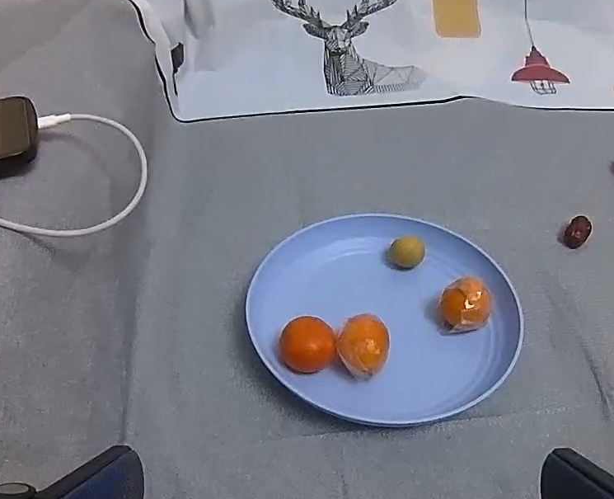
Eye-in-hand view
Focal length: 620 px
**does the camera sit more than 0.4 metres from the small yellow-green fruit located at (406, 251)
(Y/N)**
Y

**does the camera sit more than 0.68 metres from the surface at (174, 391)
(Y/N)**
N

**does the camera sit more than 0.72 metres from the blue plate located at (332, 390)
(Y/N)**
N

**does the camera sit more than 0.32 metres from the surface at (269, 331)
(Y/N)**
Y

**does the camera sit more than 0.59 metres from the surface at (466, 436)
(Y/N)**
N

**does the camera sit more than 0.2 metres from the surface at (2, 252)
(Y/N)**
Y

